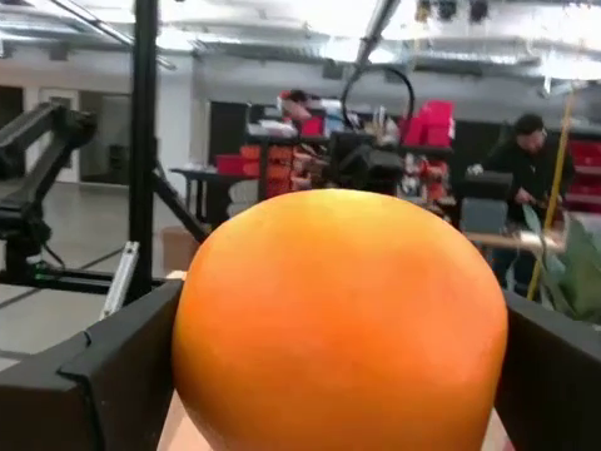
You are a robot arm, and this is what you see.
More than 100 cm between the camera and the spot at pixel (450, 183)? yes
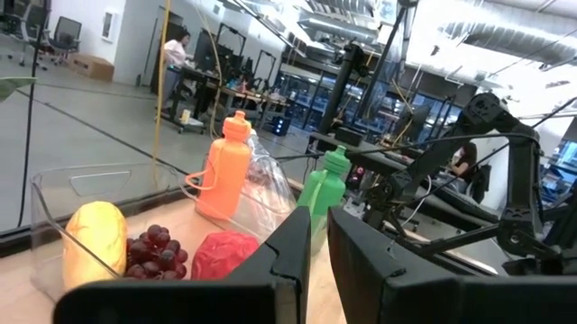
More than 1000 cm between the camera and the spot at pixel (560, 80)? no
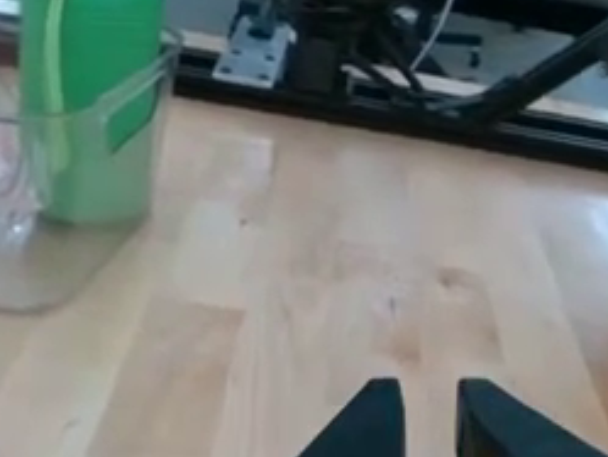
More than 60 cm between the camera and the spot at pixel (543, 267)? no
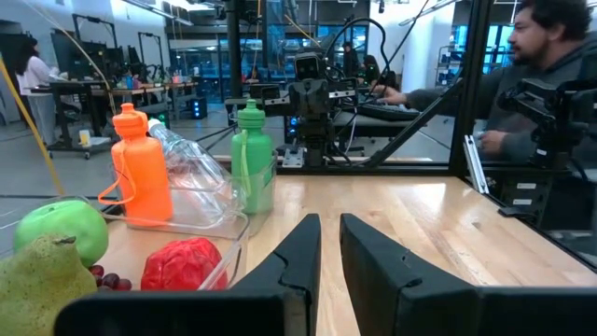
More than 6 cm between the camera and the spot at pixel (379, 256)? yes
